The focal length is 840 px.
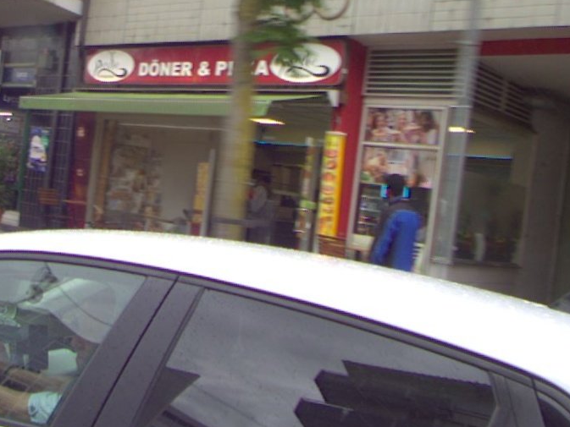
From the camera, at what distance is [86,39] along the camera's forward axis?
49.6 feet

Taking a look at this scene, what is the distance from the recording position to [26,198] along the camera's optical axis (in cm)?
1619

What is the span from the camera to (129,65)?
14699mm

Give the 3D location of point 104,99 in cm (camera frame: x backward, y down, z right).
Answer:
(-1394, -187, -305)

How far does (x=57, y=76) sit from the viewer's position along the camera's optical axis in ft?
52.1

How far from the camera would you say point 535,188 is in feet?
48.3

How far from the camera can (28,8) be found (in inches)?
595

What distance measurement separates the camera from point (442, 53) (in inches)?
491

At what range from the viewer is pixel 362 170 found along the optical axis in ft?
42.6

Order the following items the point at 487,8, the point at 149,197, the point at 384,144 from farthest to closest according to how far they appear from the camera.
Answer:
the point at 149,197
the point at 384,144
the point at 487,8

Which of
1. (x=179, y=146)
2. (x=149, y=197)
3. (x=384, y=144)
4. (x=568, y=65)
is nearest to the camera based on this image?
(x=568, y=65)

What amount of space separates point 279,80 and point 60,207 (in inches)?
206

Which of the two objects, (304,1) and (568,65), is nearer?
(304,1)

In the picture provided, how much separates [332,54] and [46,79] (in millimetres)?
6390

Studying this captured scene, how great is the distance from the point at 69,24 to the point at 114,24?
54.3 inches

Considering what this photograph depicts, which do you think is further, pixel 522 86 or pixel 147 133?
pixel 147 133

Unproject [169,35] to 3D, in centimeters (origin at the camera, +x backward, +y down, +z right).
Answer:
(-1407, -292, -194)

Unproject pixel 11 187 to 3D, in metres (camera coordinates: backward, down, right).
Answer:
(-14.76, -0.46, -4.99)

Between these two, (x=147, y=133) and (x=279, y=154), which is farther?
(x=279, y=154)

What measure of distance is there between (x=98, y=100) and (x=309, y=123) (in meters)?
4.91

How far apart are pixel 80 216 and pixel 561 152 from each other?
8.43m

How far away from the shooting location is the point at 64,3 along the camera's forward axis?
1485 cm

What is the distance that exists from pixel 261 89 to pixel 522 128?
952 cm
